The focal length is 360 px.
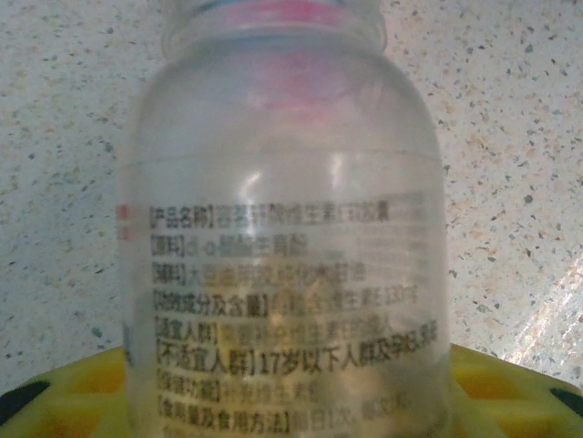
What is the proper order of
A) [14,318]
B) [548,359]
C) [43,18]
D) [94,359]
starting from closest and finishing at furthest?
[94,359] < [548,359] < [14,318] < [43,18]

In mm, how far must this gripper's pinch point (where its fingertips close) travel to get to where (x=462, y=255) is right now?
92

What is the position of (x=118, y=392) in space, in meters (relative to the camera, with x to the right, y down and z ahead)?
(-0.030, 0.030, 0.061)

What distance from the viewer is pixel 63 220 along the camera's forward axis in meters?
0.17

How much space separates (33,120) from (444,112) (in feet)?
0.65

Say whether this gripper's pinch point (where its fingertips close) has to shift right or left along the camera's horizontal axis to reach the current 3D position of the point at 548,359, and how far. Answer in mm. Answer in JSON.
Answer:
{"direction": "right", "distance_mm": 101}

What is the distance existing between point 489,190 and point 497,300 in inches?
1.84

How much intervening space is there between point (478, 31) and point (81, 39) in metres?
0.20

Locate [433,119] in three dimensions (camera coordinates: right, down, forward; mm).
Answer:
(64, -44, 160)

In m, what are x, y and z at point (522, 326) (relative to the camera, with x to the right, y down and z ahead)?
(0.094, 0.044, 0.142)

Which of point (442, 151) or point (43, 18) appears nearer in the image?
point (442, 151)

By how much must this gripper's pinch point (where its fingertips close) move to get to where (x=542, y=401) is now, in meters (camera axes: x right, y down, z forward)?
(0.040, -0.004, -0.035)

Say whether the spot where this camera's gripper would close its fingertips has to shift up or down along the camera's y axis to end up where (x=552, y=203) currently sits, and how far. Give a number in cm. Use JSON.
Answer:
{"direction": "up", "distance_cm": 4.1}

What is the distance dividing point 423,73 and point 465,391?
5.56 inches

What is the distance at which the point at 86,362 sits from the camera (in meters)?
0.07

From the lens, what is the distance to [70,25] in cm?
18.2

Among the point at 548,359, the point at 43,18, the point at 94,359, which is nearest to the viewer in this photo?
the point at 94,359

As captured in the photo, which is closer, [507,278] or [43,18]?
[507,278]

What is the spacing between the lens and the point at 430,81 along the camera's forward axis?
163 millimetres

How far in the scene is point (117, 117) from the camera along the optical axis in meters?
0.17

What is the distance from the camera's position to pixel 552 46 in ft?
0.53

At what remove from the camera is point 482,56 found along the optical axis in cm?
16.3

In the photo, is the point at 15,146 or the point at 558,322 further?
the point at 15,146

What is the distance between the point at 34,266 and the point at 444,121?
0.20 metres

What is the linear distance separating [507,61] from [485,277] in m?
0.10

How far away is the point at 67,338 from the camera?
0.511ft

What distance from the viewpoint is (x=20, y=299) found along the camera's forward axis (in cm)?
16.0
